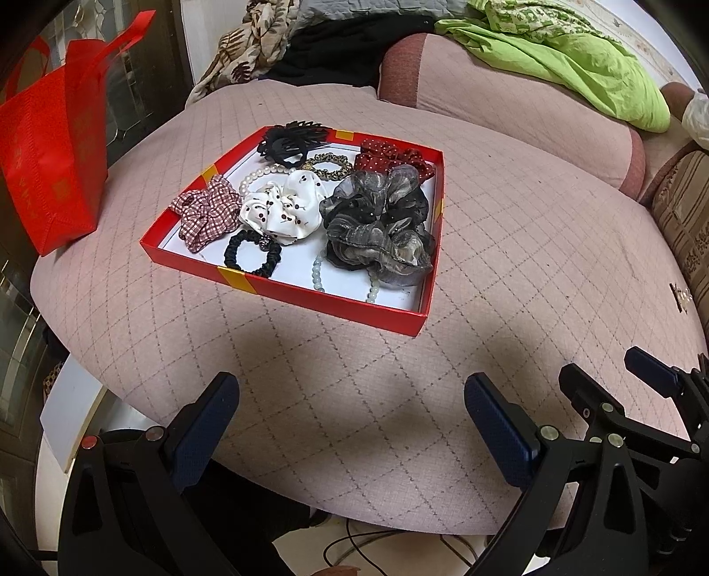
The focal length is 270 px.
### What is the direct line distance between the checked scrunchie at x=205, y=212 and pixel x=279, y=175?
11.0 cm.

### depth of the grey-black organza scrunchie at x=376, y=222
18.2 cm.

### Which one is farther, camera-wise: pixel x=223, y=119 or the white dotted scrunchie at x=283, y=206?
Pixel x=223, y=119.

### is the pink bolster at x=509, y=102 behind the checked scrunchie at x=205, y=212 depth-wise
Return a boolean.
True

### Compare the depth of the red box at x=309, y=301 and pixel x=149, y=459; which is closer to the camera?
Pixel x=149, y=459.

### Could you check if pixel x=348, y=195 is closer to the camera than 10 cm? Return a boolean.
False

